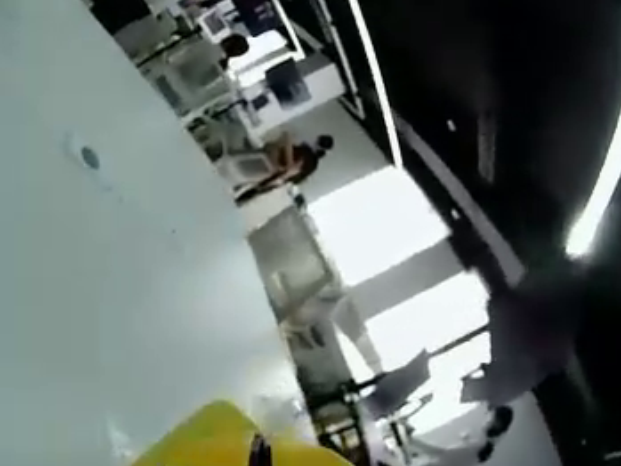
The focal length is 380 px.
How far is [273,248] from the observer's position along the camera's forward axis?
1.553 meters

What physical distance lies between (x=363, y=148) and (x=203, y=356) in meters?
6.256

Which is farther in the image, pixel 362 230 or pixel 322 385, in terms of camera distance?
pixel 362 230

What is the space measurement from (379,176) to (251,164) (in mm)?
3418

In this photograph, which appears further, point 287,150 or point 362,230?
point 362,230

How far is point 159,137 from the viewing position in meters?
0.804

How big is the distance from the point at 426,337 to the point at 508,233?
1698 mm

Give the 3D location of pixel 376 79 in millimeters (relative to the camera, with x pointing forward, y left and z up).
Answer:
(4472, -874, 1949)

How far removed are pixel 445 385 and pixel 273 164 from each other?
3.185m

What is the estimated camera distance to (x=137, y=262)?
0.461m

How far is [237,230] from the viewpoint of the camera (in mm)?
1115

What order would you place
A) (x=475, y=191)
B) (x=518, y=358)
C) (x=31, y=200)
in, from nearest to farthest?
(x=31, y=200) → (x=518, y=358) → (x=475, y=191)

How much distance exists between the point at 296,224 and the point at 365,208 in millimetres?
4351

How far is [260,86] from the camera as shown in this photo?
3.623 meters

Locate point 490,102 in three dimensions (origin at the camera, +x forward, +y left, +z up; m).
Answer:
(3.097, -1.705, 1.226)

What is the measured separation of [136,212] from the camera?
0.522 metres

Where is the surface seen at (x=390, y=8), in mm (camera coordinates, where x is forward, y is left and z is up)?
(3564, -951, 2475)

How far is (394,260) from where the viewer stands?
5270 mm

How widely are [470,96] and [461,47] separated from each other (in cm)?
56.3

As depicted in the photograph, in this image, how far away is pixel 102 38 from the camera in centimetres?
72.0

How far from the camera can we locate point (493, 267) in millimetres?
4641

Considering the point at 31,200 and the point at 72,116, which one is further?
the point at 72,116

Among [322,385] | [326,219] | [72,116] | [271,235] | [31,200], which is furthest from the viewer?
[326,219]
